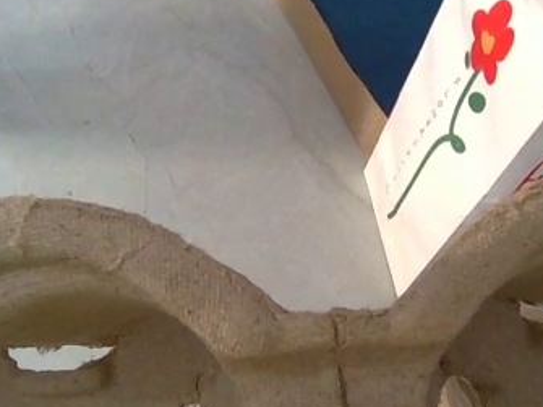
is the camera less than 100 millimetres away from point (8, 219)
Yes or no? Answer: Yes.
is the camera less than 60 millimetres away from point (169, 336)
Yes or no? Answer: No.
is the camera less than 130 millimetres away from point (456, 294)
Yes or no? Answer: Yes.
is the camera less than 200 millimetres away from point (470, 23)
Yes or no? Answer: No.
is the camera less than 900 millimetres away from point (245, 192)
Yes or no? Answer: Yes.
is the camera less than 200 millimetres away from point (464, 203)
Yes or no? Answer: No.
